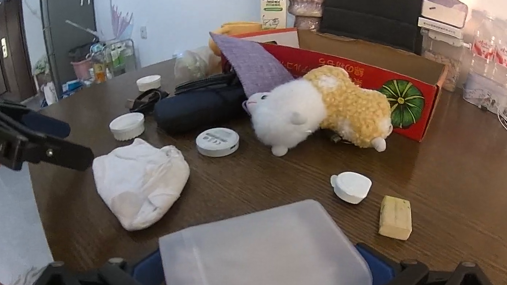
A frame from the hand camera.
Quick one: in the image, is the yellowish block at (395, 211) right of the small white cap at (215, 142) or left of it?
=> right
In screen terms, is the yellowish block at (395, 211) up or down from the small white cap at (215, 142)?
=> down
Does the width of the small white cap at (215, 142) exceed 9 cm? Reply YES or NO.
=> NO
